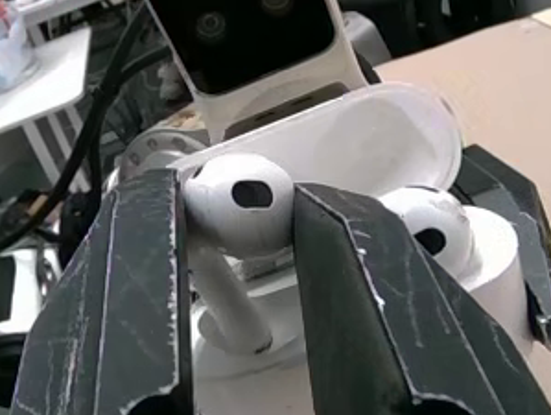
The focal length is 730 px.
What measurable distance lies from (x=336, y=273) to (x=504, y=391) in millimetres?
21

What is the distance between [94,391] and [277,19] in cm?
12.9

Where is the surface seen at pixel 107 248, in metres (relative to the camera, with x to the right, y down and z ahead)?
(-0.017, 0.004, 0.074)

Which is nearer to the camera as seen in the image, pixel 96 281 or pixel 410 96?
pixel 96 281

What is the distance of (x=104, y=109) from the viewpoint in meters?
0.265

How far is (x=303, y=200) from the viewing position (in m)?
0.096

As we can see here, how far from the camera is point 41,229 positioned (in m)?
0.346

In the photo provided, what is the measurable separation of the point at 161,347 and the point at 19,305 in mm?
314

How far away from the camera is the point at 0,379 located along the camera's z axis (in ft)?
1.135

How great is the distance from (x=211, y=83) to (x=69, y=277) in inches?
4.48

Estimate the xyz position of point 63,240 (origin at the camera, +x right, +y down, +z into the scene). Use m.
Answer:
(-0.098, 0.015, 0.330)

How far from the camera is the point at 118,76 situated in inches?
9.68

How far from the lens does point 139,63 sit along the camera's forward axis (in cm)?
25.7

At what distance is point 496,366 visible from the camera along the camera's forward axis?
0.068 m

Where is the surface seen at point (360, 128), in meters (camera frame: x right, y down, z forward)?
(0.019, -0.018, 0.167)

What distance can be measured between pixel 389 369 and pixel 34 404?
0.031m

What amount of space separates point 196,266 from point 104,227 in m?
0.035

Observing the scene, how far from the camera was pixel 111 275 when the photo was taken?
0.070 metres

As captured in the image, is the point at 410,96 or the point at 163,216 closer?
the point at 163,216

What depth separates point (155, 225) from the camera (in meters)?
0.079
